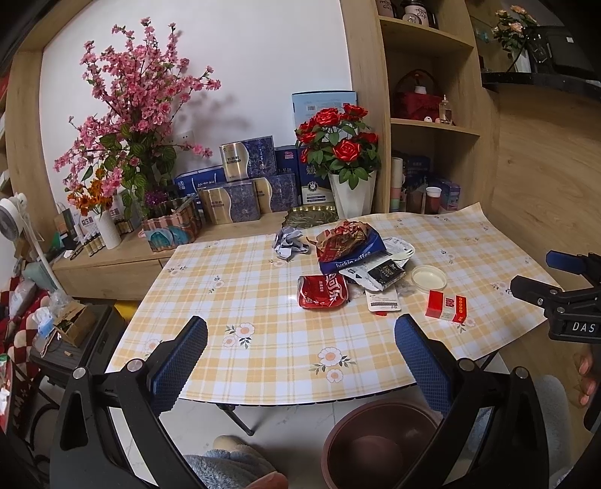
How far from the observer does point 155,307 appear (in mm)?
495

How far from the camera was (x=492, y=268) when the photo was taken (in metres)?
0.480

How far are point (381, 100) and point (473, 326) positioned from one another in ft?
2.233

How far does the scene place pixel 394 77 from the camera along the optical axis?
29.70 inches

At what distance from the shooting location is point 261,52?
74.7 cm

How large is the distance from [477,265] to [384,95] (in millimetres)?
575

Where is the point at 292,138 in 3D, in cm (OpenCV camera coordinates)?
(-3.2, -51.1, 97.1)

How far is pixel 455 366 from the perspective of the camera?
64mm

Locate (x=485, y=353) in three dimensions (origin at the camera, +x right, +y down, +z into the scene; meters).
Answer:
(0.347, 0.192, 0.293)

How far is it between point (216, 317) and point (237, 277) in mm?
144

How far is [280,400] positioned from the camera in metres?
0.300

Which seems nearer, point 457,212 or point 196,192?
point 457,212

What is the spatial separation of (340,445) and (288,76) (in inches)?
52.38

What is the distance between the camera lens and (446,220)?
741 mm

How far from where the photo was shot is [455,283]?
1.526 ft

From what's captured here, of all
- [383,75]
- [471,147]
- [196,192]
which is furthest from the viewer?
[196,192]
